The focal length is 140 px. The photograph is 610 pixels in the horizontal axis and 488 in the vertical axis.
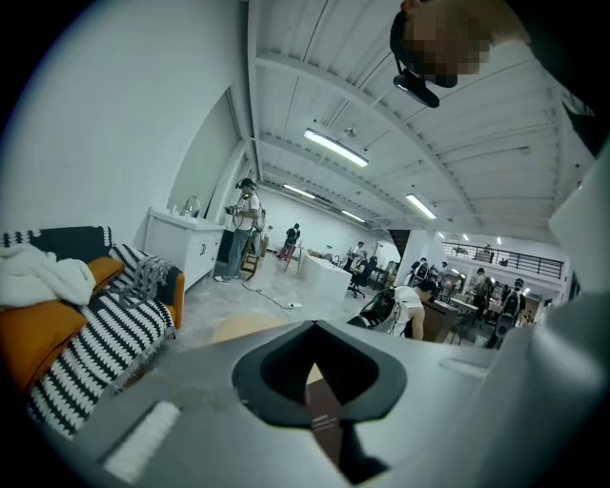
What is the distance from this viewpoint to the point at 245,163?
325.7 centimetres

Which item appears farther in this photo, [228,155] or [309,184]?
[309,184]

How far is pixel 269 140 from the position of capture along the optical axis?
2585 millimetres

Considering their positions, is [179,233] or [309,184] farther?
[309,184]

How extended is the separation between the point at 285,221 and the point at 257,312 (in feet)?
10.413

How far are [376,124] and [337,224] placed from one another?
119.50 inches

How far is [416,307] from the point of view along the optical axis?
0.993 m

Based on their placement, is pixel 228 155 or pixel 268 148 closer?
pixel 228 155

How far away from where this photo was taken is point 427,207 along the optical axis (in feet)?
8.775

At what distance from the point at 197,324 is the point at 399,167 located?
3.637 metres

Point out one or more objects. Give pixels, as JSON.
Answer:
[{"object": "book", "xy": [326, 412]}]

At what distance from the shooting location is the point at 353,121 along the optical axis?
5.489ft

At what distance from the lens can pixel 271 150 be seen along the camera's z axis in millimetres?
3120

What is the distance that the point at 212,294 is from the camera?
1436 mm

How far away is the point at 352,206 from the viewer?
445.1 cm

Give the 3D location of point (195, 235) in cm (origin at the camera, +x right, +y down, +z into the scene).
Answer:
(-98.2, -10.7, 102.9)

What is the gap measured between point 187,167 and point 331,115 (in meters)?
2.085

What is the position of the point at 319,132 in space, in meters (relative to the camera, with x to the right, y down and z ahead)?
(0.143, -2.069, 2.143)
